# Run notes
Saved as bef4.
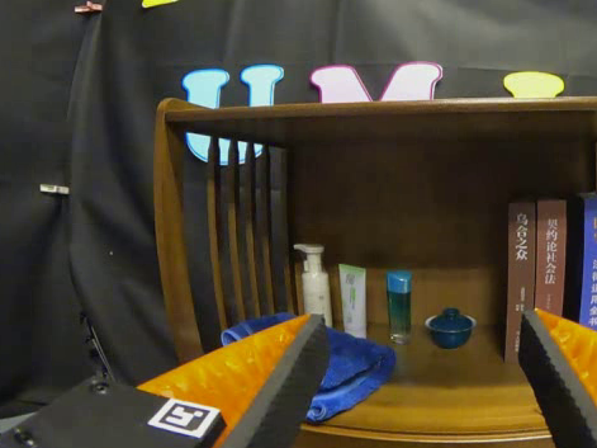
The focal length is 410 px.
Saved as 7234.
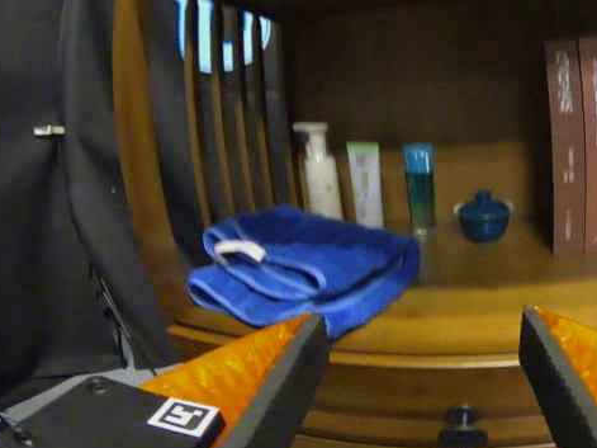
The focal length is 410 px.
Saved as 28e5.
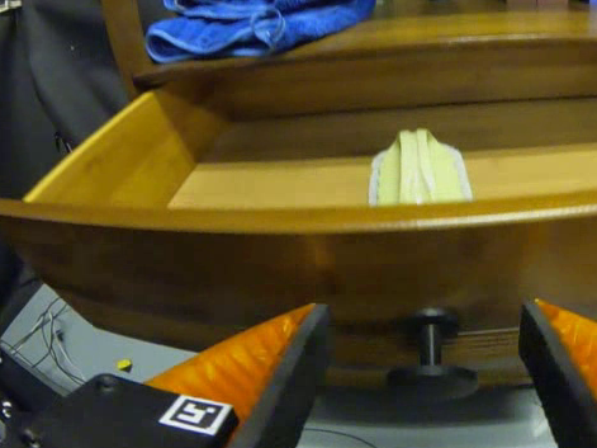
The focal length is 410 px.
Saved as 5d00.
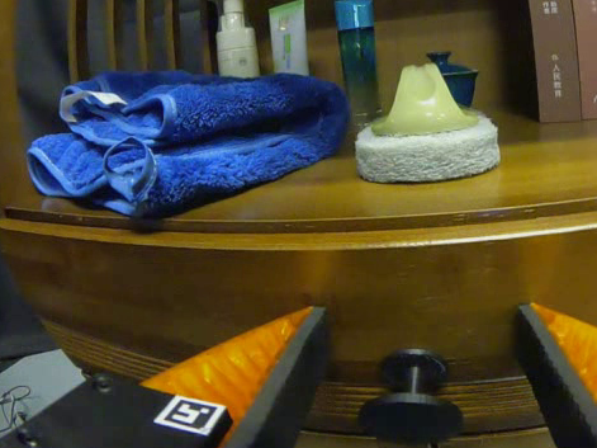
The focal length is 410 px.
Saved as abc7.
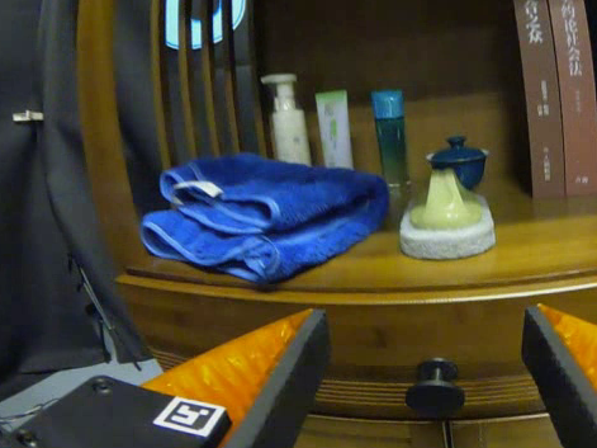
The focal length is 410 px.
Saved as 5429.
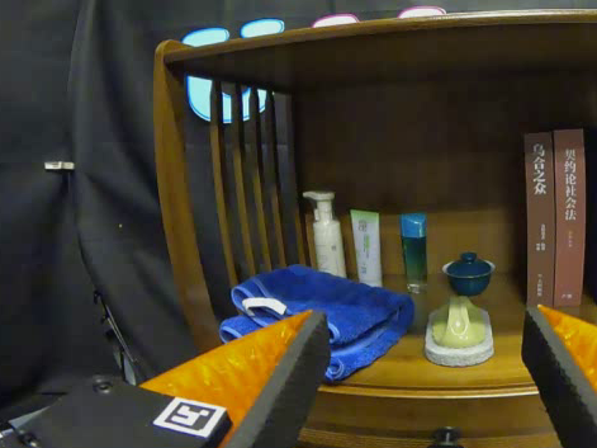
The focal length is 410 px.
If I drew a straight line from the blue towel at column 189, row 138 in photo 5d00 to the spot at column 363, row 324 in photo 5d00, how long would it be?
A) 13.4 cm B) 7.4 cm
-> A
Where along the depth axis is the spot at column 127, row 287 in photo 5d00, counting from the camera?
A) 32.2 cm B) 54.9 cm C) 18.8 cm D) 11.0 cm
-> C
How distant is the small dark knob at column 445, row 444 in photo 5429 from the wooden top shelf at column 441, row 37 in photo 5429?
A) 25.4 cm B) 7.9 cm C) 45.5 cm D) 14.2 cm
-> C
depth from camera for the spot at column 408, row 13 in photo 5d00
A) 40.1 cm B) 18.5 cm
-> A
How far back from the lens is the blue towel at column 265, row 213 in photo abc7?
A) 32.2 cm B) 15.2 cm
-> A
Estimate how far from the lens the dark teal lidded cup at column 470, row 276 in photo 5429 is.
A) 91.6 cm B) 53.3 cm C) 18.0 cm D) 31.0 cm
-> B
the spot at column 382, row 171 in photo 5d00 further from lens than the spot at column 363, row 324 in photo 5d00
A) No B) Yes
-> B
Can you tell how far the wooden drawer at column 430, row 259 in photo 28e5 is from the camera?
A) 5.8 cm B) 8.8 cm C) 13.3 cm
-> C
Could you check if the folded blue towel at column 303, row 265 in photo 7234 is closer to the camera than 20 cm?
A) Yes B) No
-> B
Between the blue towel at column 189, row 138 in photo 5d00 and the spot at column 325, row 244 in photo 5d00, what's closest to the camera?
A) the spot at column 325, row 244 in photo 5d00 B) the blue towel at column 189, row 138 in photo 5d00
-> A
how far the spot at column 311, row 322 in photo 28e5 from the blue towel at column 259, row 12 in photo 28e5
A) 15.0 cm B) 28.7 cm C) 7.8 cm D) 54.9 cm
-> B
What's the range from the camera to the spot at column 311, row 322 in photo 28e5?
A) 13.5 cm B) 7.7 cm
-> A
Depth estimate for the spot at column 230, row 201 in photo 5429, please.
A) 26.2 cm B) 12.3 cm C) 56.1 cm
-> C
